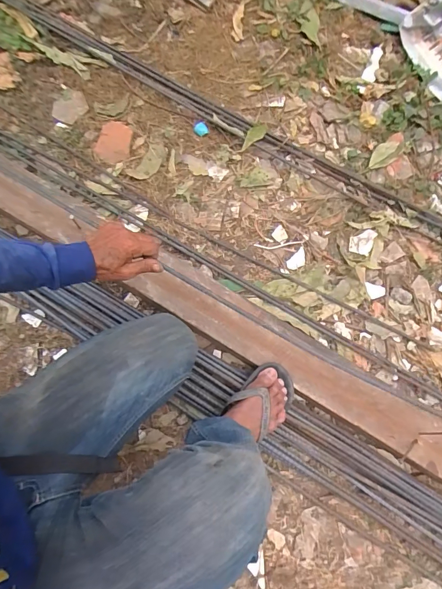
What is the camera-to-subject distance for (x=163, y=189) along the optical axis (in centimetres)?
91.7

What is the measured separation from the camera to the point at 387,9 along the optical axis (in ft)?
3.29

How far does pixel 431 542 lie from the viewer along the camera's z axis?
746 mm

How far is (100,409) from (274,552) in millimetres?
478

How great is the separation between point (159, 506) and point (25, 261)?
0.37 metres

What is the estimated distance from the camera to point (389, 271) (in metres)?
0.92

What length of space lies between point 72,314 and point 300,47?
89.3cm

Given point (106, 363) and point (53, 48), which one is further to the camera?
point (53, 48)

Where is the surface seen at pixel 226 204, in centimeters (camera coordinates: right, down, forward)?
(1.5, -22.4, 92.4)

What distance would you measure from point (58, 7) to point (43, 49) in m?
0.14

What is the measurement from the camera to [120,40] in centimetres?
94.7

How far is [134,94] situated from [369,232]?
0.69 metres

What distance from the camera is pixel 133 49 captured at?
95.7 centimetres

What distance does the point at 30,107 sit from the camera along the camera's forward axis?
0.90 metres

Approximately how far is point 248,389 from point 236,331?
12.1cm

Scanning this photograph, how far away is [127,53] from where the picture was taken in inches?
37.56

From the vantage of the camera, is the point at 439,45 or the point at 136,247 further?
the point at 439,45

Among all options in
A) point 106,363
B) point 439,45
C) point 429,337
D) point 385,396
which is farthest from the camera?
point 439,45

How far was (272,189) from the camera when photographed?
940mm

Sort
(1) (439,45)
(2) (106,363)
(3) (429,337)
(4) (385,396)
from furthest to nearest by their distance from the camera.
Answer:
(1) (439,45) > (3) (429,337) > (4) (385,396) > (2) (106,363)

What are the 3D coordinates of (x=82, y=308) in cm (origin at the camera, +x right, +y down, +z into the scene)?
(-29.6, 3.0, 80.1)

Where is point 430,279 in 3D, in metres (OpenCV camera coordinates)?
(0.511, -0.037, 0.910)

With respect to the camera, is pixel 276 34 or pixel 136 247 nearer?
pixel 136 247
